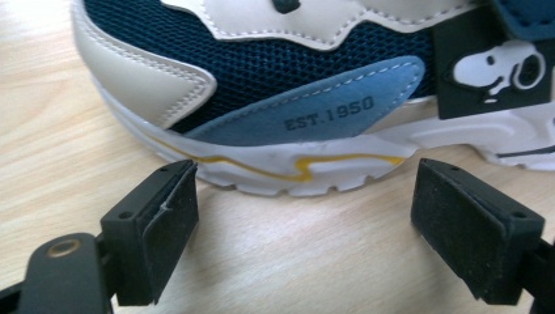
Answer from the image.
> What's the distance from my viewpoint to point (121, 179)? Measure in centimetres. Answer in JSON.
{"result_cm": 11.0}
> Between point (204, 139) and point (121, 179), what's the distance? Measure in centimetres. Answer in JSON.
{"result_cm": 4.5}
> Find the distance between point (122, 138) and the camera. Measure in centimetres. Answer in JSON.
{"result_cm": 11.9}
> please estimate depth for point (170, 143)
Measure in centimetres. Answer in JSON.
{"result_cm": 9.8}
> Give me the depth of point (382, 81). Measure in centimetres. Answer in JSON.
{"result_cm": 7.1}
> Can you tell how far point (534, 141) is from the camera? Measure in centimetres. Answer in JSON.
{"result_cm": 9.6}
